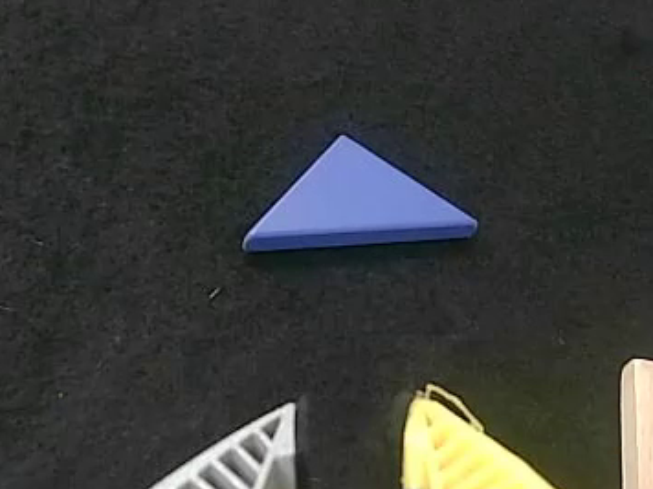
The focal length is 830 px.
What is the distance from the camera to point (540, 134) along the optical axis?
271 mm

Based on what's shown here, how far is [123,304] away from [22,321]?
0.024 m

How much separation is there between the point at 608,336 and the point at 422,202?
0.065 m

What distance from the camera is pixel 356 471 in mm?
200

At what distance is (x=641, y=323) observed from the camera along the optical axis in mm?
236

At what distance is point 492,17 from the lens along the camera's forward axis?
0.300 metres

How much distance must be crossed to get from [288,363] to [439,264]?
0.179ft

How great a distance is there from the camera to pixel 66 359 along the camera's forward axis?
8.12 inches

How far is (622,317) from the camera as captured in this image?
0.775 ft

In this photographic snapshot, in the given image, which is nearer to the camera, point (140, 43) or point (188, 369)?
point (188, 369)

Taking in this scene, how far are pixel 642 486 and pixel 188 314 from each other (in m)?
0.125

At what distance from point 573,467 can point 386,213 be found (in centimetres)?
8.5

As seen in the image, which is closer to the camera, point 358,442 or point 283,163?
point 358,442

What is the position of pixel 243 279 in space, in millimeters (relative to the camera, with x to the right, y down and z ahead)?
(-23, 10, 226)

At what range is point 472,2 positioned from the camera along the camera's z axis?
0.302m

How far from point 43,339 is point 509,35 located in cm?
18.8

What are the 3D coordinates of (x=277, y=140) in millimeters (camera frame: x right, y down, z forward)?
(-15, -32, 254)

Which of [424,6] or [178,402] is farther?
[424,6]

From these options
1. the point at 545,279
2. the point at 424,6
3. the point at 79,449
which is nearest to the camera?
the point at 79,449

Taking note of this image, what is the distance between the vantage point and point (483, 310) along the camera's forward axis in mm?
231

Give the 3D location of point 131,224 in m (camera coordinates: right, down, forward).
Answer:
(-0.053, -0.005, 0.230)

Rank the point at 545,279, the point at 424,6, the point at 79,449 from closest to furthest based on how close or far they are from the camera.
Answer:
the point at 79,449, the point at 545,279, the point at 424,6

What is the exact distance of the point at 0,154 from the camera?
0.237 meters
